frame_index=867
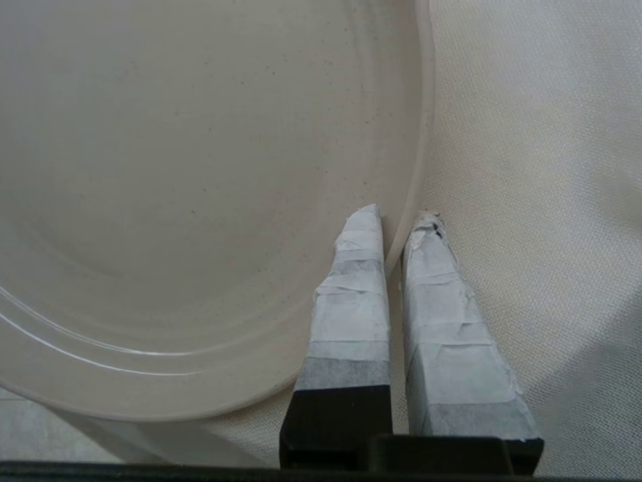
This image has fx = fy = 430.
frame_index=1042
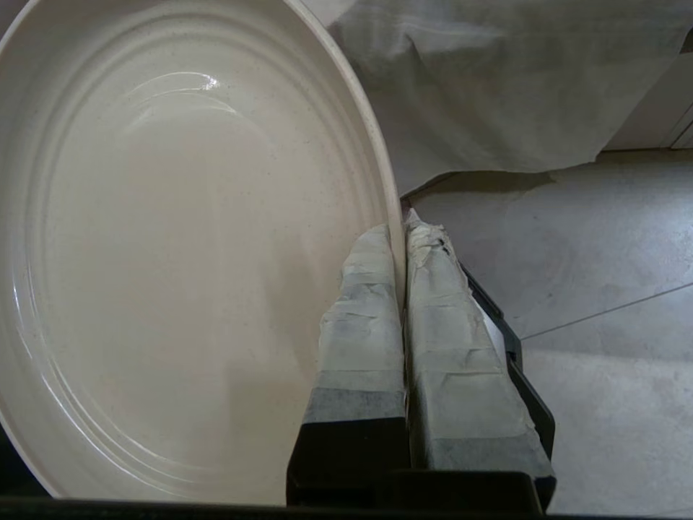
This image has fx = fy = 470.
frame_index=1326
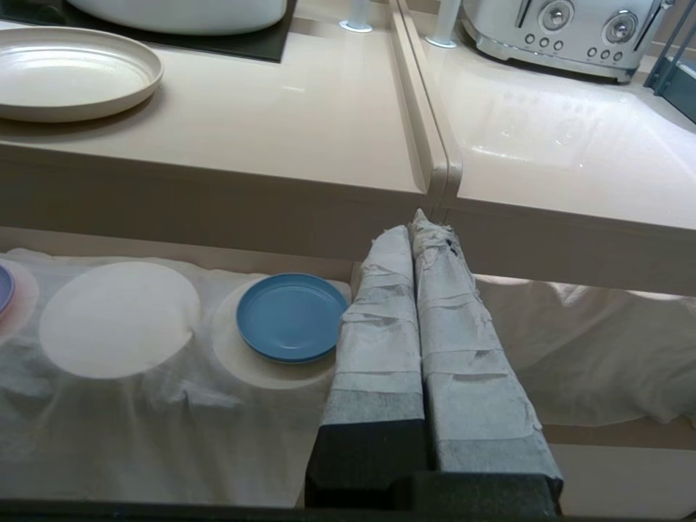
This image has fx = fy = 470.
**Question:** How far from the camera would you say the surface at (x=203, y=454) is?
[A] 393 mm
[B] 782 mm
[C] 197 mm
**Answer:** [B]

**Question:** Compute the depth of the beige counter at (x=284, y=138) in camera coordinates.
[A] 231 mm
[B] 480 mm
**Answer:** [B]

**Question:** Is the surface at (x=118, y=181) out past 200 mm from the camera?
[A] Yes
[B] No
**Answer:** [A]

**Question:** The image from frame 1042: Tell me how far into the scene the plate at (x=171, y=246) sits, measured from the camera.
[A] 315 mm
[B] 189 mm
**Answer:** [B]

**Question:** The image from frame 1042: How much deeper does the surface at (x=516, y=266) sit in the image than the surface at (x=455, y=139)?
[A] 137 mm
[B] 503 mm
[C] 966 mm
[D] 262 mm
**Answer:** [D]

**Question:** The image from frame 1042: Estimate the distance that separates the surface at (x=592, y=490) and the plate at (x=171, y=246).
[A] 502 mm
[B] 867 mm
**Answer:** [B]

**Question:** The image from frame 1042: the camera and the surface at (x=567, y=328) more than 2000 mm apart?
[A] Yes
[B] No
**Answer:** [B]

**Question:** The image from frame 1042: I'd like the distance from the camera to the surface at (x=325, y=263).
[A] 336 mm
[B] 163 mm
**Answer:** [B]

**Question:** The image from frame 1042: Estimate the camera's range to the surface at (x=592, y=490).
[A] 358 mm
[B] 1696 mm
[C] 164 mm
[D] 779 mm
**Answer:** [D]

